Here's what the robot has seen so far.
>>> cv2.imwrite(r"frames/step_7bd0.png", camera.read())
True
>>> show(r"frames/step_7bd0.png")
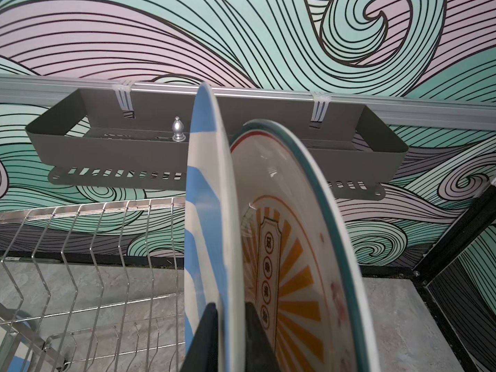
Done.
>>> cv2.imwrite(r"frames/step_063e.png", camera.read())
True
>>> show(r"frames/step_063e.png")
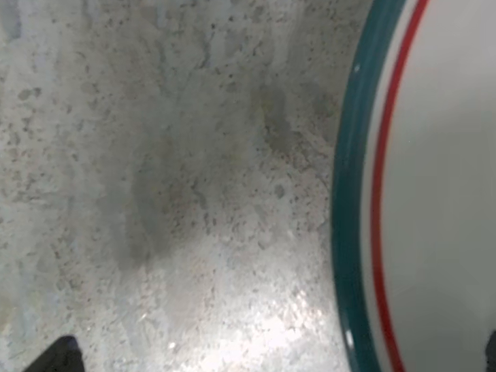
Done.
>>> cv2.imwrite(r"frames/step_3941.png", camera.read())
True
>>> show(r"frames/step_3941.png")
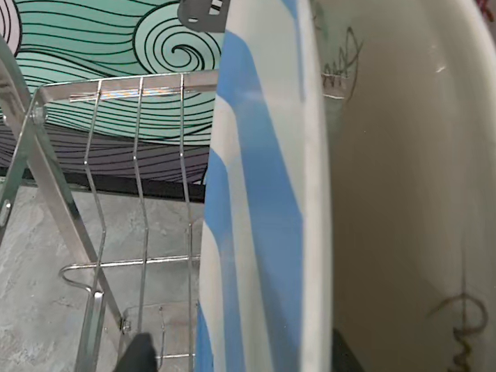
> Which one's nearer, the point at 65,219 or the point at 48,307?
the point at 65,219
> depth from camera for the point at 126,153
62.8 centimetres
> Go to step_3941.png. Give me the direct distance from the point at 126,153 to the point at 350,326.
55.0 centimetres
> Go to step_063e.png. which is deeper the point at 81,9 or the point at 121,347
the point at 121,347
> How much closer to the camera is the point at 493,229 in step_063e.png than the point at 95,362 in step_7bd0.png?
30.4 centimetres
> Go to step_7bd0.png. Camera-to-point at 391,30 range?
31.7 centimetres
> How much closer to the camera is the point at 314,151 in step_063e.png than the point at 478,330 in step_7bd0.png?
41.9 centimetres
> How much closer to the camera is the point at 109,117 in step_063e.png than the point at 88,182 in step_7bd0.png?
13.7 centimetres
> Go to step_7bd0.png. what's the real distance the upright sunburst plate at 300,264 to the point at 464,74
41.3 centimetres
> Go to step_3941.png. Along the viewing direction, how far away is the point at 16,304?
53.7 centimetres
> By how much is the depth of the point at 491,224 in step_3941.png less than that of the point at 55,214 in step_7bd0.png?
14.9 centimetres
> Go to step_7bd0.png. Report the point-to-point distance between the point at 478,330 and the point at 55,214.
76.9 centimetres
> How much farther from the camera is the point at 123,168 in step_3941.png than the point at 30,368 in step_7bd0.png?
27.1 centimetres
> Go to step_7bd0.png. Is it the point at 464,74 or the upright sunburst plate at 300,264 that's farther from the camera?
the point at 464,74
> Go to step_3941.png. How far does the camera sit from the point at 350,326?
11.5 centimetres
